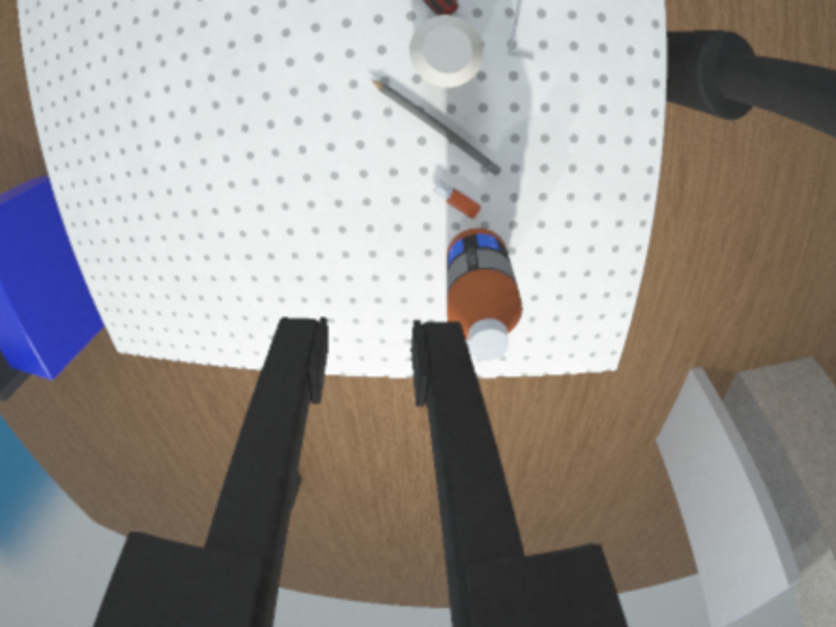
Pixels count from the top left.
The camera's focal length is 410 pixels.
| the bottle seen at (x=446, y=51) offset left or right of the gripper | right: 43 mm |
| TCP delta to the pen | right: 55 mm, then up: 19 mm, then forward: 281 mm |
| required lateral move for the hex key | right |
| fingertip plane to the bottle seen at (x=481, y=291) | 182 mm |
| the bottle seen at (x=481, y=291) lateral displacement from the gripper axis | right: 82 mm |
